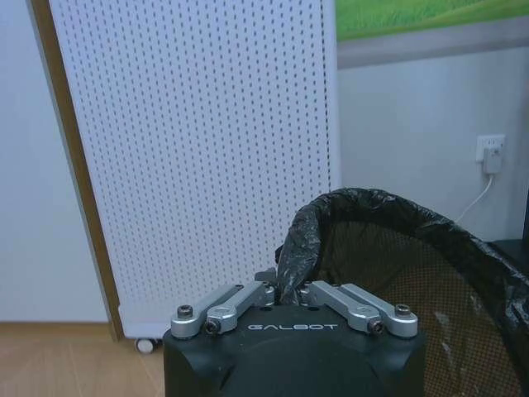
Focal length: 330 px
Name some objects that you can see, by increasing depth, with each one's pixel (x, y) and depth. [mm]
1. white pegboard: [205, 126], 655 mm
2. white power plug: [493, 157], 1042 mm
3. white wall outlet: [496, 141], 1053 mm

